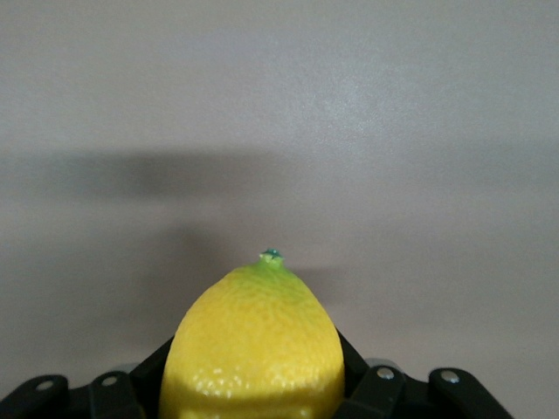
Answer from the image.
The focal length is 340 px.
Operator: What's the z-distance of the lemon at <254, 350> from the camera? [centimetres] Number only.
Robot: 9.6
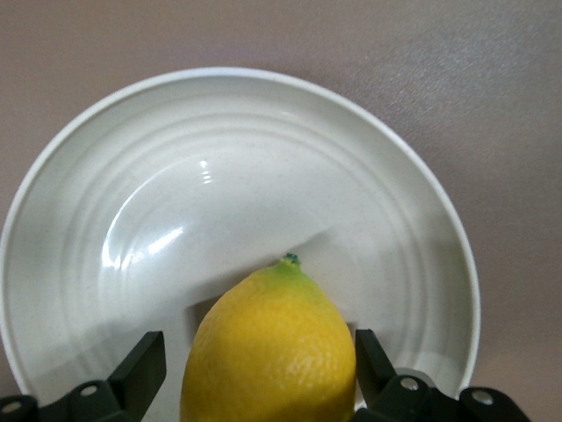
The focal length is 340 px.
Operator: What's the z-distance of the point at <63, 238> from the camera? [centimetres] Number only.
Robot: 14.8
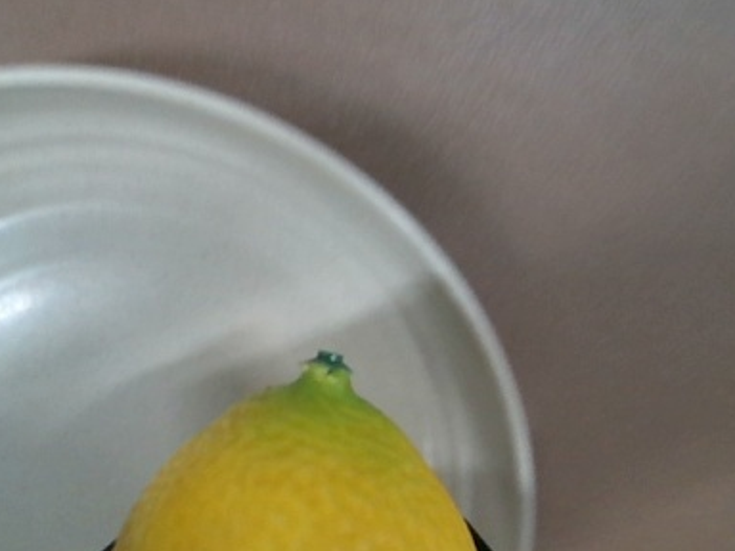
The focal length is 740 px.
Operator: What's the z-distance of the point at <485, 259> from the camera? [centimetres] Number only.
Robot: 17.2
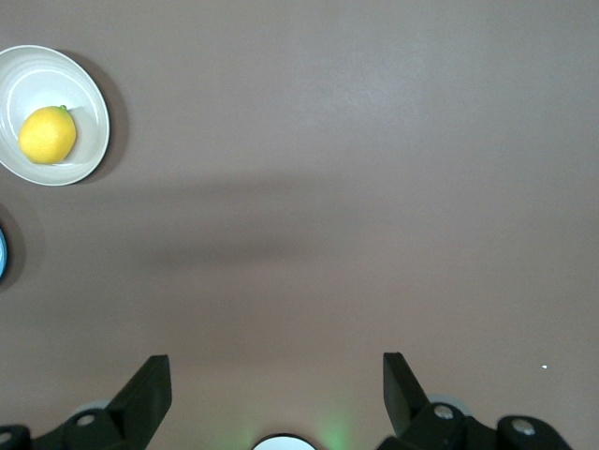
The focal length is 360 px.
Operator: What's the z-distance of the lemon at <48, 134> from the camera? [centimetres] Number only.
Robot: 49.2
